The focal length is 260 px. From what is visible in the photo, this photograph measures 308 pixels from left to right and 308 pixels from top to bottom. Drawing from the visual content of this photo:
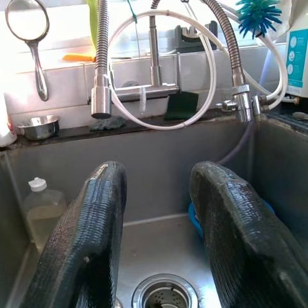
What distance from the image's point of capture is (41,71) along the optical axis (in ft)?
1.656

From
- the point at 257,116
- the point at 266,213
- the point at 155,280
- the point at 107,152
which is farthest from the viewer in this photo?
the point at 107,152

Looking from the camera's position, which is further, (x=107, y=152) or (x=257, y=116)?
(x=107, y=152)

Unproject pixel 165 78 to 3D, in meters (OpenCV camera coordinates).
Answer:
(0.023, -0.158, 0.530)

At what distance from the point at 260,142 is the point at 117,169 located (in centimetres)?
50.5

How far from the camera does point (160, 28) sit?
534 millimetres

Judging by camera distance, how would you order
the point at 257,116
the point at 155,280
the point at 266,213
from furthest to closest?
the point at 155,280, the point at 257,116, the point at 266,213

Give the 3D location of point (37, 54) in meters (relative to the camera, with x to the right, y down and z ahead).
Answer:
(-0.236, -0.199, 0.493)

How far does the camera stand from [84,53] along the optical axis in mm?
561

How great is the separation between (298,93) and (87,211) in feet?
1.809

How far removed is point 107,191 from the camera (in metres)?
0.070

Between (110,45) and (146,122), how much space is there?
165mm

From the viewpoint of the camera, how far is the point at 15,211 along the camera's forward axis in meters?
0.480

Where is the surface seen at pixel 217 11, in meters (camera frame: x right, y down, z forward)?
(0.091, -0.204, 0.364)

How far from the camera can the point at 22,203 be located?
0.499m

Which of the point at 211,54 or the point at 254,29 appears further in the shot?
the point at 211,54

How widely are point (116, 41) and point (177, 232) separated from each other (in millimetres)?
426

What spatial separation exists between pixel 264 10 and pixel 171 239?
17.28 inches

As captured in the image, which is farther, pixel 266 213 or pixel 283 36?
pixel 283 36

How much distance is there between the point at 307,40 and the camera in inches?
18.26

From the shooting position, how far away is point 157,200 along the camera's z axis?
1.893 feet

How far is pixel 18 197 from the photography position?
0.497 m

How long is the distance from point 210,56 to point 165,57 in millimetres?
103
